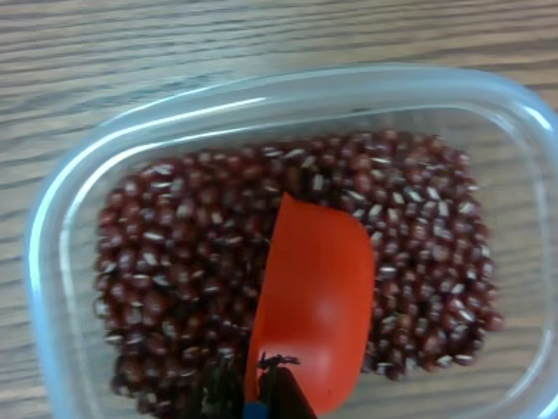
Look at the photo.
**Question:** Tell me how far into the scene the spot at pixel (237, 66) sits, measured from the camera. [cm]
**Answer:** 19.1 cm.

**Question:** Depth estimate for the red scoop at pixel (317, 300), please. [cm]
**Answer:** 12.3 cm.

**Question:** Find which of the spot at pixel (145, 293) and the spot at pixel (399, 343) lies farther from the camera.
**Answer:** The spot at pixel (399, 343).

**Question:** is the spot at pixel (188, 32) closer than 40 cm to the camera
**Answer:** Yes.

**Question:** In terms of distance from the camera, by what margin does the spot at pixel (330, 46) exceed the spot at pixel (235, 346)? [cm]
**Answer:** 4.7 cm.

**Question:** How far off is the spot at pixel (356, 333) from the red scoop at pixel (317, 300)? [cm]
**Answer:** 1.6 cm.

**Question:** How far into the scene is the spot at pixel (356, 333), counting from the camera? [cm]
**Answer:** 12.8 cm.

